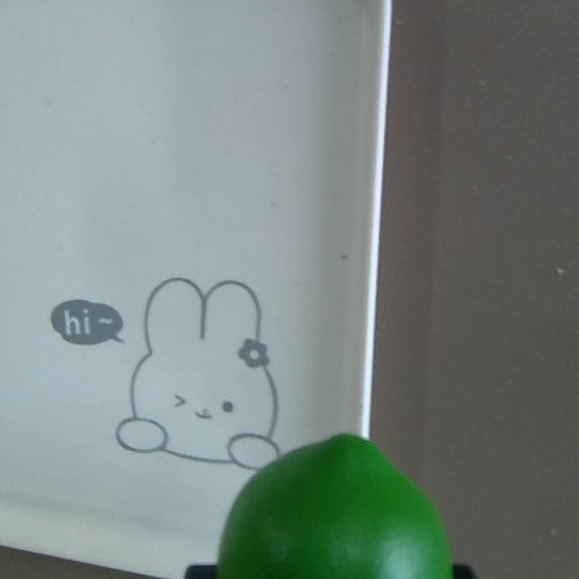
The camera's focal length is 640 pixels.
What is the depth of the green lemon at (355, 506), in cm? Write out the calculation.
Real size ≈ 4.0 cm
Edges: (232, 506), (433, 506)
Apparent size = 433 − 232 = 201 px
Depth = focal length × real size / apparent size = 640 × 4.0 / 201 = 12.7 cm
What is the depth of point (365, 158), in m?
0.208
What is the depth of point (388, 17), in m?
0.204
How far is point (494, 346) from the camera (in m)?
0.201
